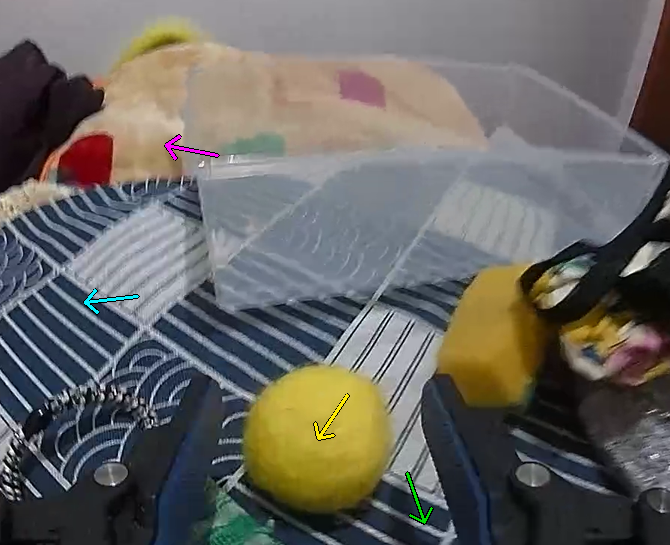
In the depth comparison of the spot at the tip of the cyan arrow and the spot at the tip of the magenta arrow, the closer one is the spot at the tip of the cyan arrow.
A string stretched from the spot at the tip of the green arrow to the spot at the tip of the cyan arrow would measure 178 millimeters.
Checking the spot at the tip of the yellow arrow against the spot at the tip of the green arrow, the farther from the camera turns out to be the spot at the tip of the green arrow.
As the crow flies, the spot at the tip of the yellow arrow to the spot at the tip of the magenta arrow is 531 millimeters.
